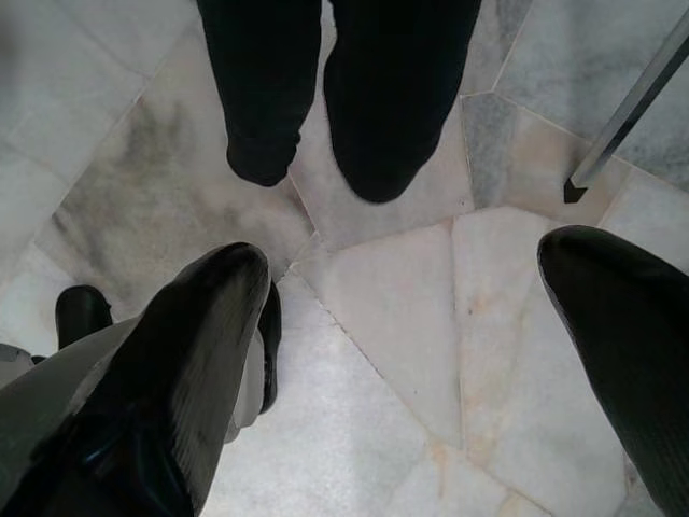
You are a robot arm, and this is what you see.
**Question:** Tell me the distance between the camera and the point at x=394, y=243. Measure in mm. A rough figure will do.
**Answer:** 653

**Question:** Please give distance of the point at x=450, y=394 from the point at x=490, y=466. Measure in mm. A rough figure will do.
**Answer:** 135

**Question:** Estimate the camera's range to the point at x=93, y=200. Measure in mm. A rough figure will do.
**Answer:** 618

**Question:** From where this photo was taken, how far away is the point at x=438, y=306? Measure in mm. A rough figure will do.
**Answer:** 658

**Question:** Depth reading at the point at x=66, y=317? Measure in mm. A rough figure will do.
**Answer:** 607

**Question:** What's the depth of the point at x=490, y=466 in this frame? Measure in mm. A rough figure will do.
**Answer:** 677

**Question:** Tell me how far into the scene the point at x=286, y=205 sits, measured from the camera. Measure in mm. A rough figure will do.
**Answer:** 641

**Question:** How far does the point at x=450, y=394 lie from the point of view of this shot? Measure in mm. A rough figure will do.
**Answer:** 665

